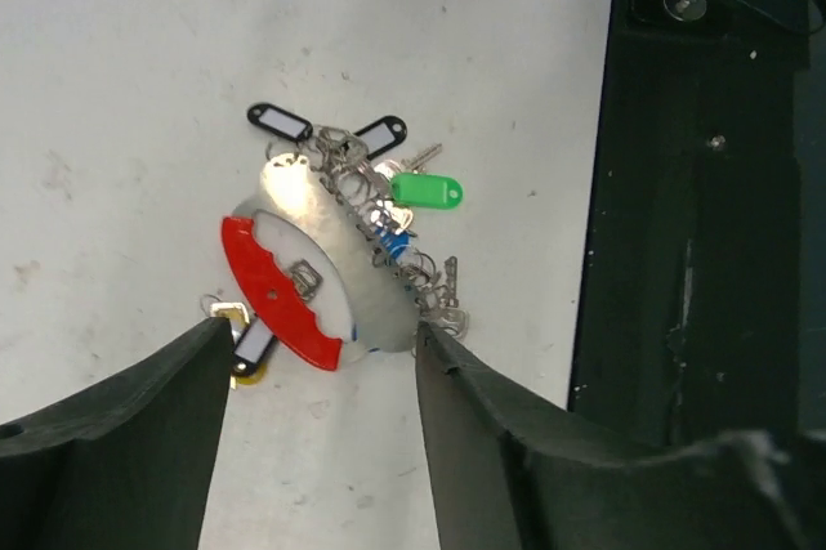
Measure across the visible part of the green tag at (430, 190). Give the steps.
Physical size: about 4.8 cm
Endpoints: (390, 189), (462, 192)
Size in pixels = sqrt((462 - 390)^2 + (192 - 189)^2) = 72 px
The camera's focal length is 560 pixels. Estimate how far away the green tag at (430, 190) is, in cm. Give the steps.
Depth = focal length * physical size / size in pixels = 560 * 4.8 / 72 = 37.3 cm
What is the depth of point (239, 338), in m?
0.342
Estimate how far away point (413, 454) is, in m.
0.329
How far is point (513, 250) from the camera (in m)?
0.357
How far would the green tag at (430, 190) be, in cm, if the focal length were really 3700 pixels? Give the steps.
Depth = focal length * physical size / size in pixels = 3700 * 4.8 / 72 = 246.7 cm
